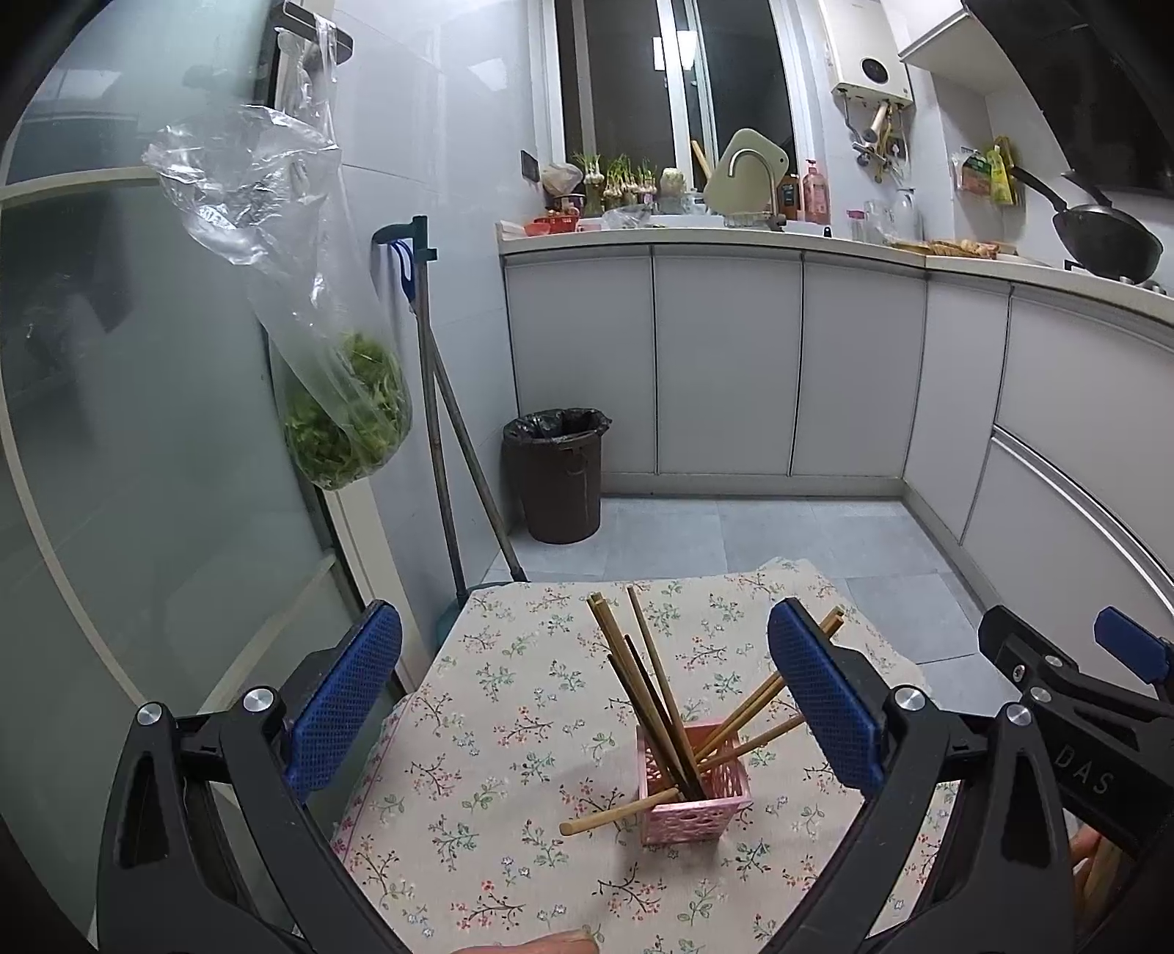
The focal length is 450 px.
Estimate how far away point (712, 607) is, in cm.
54.0
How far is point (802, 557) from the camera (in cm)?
105.1
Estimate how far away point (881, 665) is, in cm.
42.5
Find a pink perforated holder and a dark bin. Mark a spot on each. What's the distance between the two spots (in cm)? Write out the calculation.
Pink perforated holder: at (727, 787), depth: about 28.0 cm
Dark bin: at (552, 448), depth: about 105.8 cm
Offset in the image plane: about 36.5 cm
Depth offset = 105.8 - 28.0 = 77.8 cm
Total distance = sqrt(offset in the image plane^2 + depth offset^2) = sqrt(36.5^2 + 77.8^2) = 85.9 cm
